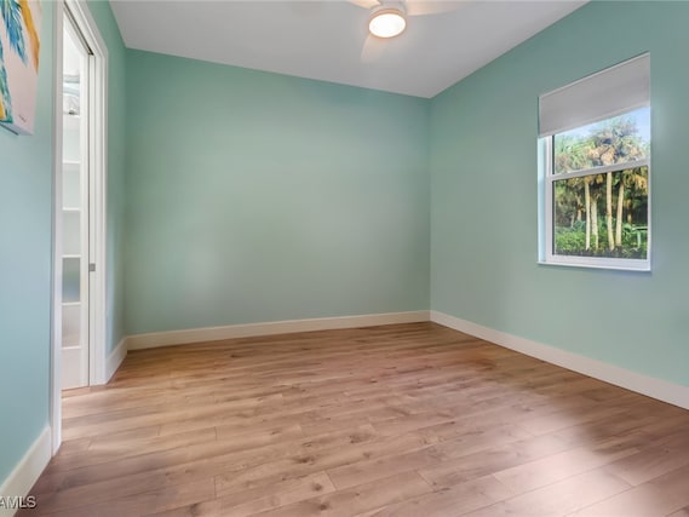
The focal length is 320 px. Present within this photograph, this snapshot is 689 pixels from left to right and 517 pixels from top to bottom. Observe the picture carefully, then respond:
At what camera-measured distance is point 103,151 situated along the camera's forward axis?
221cm

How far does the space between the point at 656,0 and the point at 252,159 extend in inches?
131

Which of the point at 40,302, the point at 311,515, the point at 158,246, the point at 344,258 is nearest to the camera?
the point at 311,515

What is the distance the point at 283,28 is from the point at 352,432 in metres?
3.13

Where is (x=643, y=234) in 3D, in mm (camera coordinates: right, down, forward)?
(2086, -169, 2238)

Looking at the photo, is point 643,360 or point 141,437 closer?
point 141,437

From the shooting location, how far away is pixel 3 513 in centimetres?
108

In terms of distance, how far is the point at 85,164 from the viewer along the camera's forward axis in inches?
84.6

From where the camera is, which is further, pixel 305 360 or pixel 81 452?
pixel 305 360

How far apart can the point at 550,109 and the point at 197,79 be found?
10.9ft

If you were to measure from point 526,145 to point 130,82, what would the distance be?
149 inches

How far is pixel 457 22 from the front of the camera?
103 inches

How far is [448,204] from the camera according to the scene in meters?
3.90

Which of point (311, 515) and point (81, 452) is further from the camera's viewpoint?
point (81, 452)

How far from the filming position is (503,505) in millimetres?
1227

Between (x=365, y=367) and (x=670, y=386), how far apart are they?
200cm

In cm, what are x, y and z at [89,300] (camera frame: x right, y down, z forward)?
(-178, 30, 217)

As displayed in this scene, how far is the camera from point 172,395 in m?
2.10

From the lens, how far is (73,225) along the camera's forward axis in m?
2.22

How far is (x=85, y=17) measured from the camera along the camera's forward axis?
1827 millimetres

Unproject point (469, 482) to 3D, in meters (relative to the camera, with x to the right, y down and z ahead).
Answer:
(0.53, 0.95, 1.34)

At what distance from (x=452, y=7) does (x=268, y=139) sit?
2.04 meters

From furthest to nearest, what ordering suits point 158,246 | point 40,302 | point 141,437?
point 158,246, point 141,437, point 40,302
